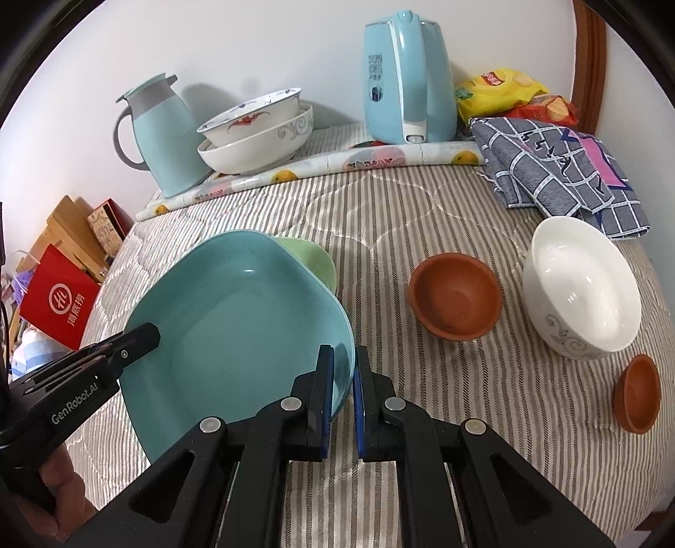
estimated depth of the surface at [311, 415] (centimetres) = 7.3
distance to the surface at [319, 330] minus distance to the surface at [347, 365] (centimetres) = 2.6
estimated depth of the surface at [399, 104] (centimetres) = 27.2
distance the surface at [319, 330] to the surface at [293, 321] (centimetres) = 2.0
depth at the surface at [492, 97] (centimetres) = 27.2
